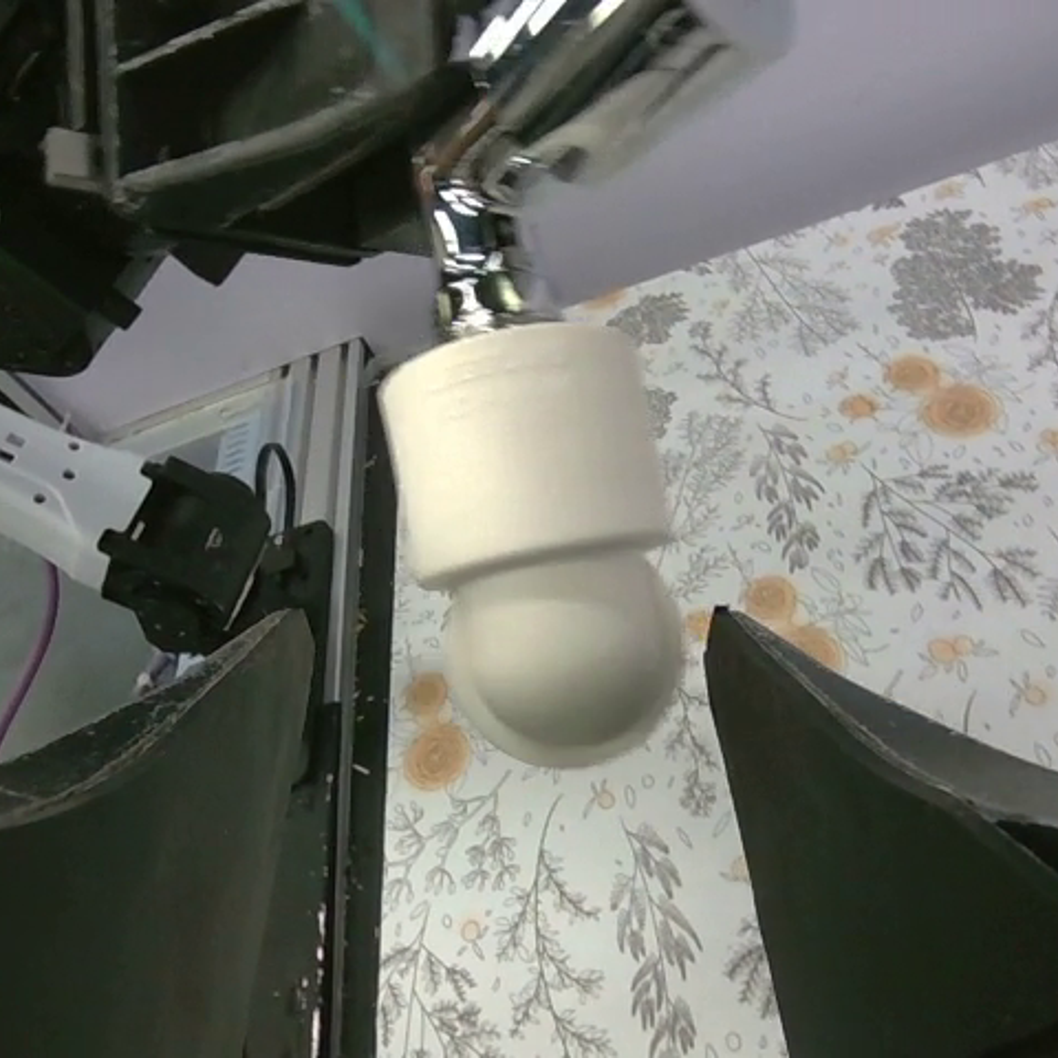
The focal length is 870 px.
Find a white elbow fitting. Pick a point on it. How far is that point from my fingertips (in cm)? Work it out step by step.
Where the fingertips would meet: at (506, 634), depth ≈ 14.9 cm
White elbow fitting: at (525, 457), depth ≈ 10.7 cm
Ahead = object depth − fingertip depth = 10.7 − 14.9 = -4.2 cm
Right of the fingertips ≈ 0.3 cm
Down from the fingertips ≈ -2.7 cm
Distance = √(ahead² + right² + down²) = √((-4.2)² + 0.3² + (-2.7)²) = 5.0 cm
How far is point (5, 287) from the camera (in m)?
0.270
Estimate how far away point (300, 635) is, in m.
0.145
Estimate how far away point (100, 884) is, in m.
0.073
